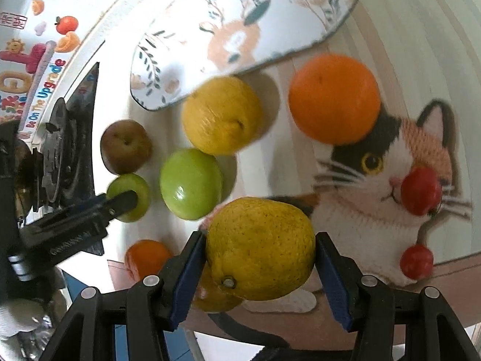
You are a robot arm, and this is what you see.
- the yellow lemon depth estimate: 91 millimeters.
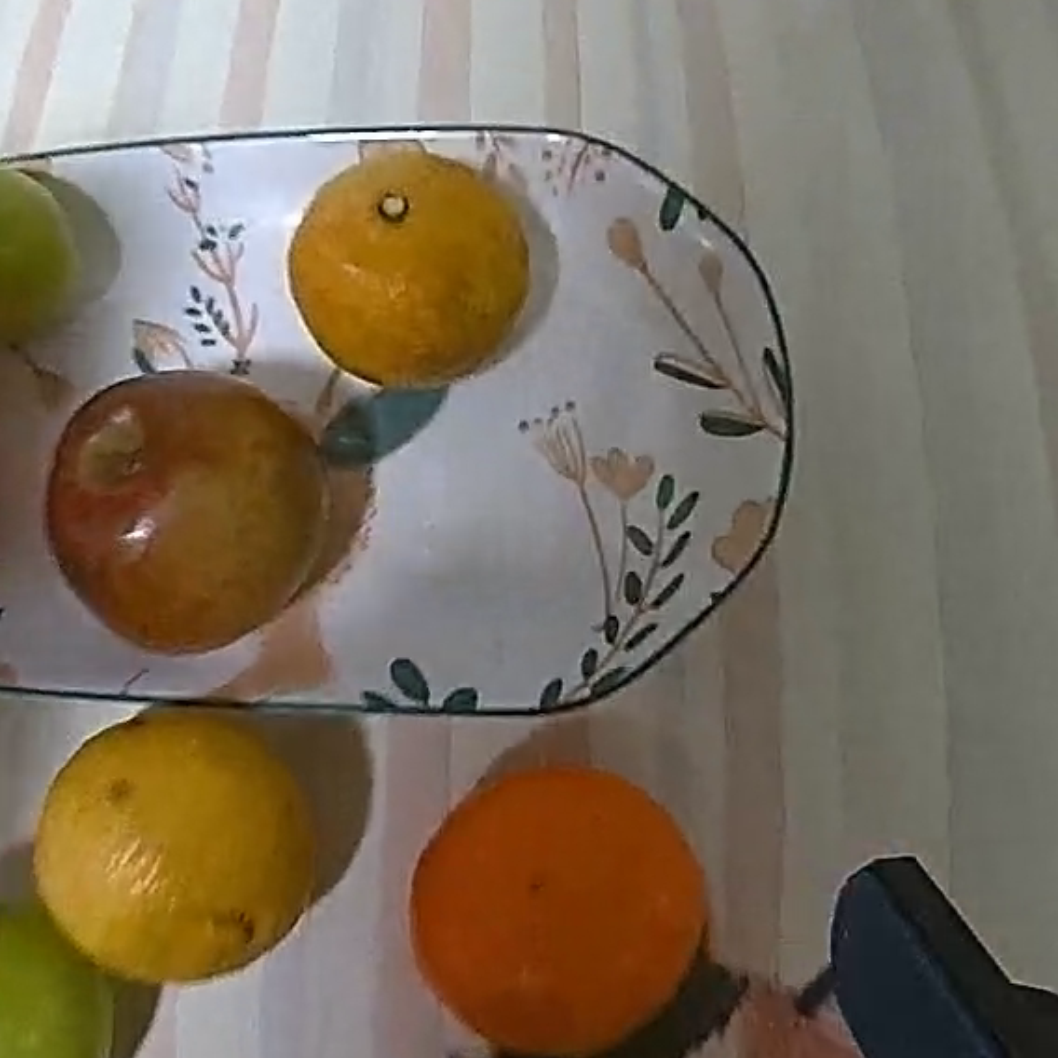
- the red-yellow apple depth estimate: 239 millimeters.
